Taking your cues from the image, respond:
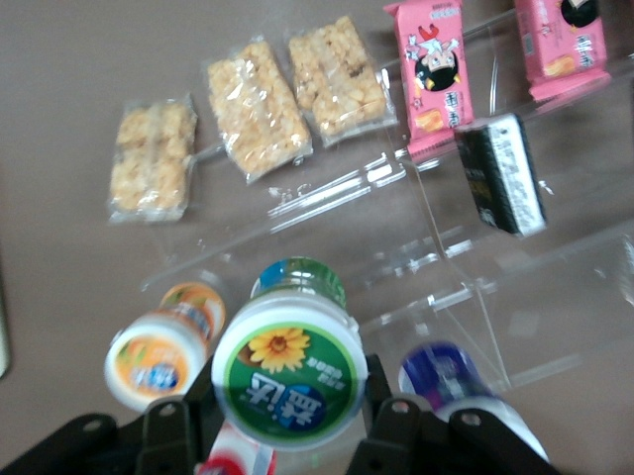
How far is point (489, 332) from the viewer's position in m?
0.41

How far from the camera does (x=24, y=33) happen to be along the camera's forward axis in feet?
1.14

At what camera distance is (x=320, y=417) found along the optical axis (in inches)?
5.18

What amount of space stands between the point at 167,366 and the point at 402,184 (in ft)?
0.85

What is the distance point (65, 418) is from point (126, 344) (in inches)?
11.90

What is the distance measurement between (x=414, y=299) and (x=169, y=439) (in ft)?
1.10

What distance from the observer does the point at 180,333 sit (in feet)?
0.74

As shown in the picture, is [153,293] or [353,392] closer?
[353,392]

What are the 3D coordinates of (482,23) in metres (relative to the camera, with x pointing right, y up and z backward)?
(0.146, 0.195, -0.343)

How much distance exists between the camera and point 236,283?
395 mm

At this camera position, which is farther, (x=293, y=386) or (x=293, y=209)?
(x=293, y=209)

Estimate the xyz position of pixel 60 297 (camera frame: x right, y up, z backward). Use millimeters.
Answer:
(-274, -63, -398)

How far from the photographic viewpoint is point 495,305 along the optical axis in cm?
40.1

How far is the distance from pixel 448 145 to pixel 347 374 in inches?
9.35

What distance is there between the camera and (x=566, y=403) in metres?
0.42

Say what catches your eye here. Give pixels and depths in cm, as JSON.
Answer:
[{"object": "green gum", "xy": [289, 371], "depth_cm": 12.8}, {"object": "blue-lidded bottle", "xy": [451, 380], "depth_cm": 20.6}]

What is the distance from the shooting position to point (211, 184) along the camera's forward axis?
37.4cm

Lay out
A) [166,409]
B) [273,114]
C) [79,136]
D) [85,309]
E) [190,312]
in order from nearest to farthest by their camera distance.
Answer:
[166,409], [190,312], [273,114], [79,136], [85,309]
